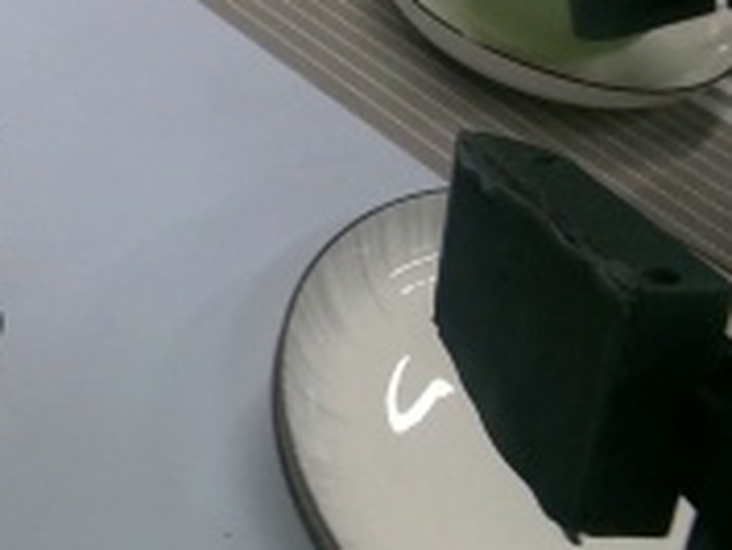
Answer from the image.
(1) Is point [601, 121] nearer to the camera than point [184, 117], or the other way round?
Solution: Point [184, 117]
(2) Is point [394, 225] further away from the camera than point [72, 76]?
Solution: No
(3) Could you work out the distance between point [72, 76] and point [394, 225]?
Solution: About 161 mm
